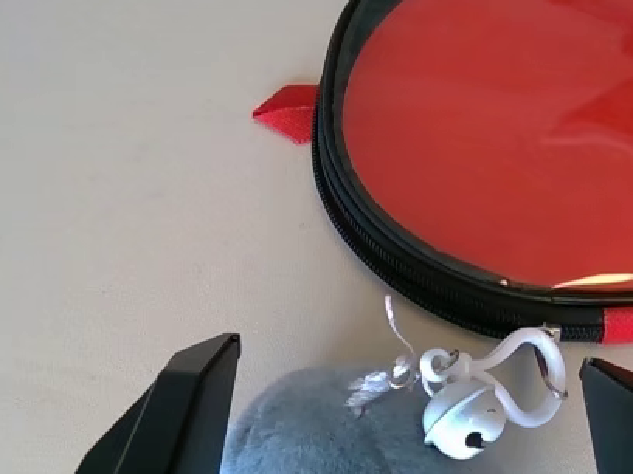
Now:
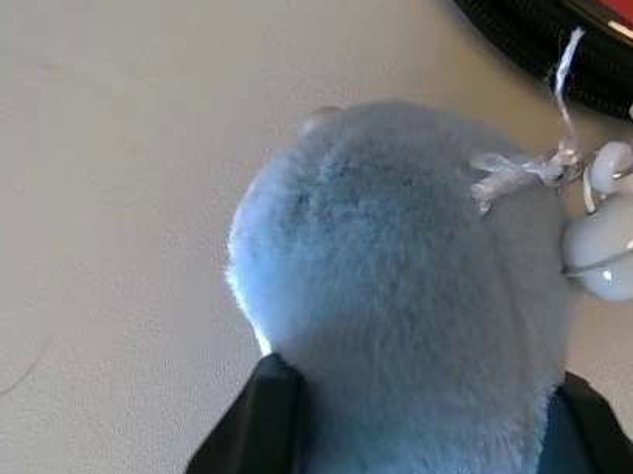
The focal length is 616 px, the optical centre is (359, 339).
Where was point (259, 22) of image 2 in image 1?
[261, 318]
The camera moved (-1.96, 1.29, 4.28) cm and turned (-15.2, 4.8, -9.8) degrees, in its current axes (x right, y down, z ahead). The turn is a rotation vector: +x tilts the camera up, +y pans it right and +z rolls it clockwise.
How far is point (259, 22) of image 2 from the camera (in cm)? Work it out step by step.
Match in image 1: (261, 318)
Lens distortion: small
With the camera's turn undone = (261, 318) rotated by (15.2, -4.8, 9.8) degrees = (221, 125)
Shift in y = 125 − 22 = 103 px
Pixels from centre = 125 − 339 = -214 px
Depth = (focal length × move down − pixels from centre × move ahead) / shift = (616 × 1.29 − (-214) × 4.28) / 103 = (794.64 − (-915.92)) / 103 = 1710.56 / 103 = 16.6 cm
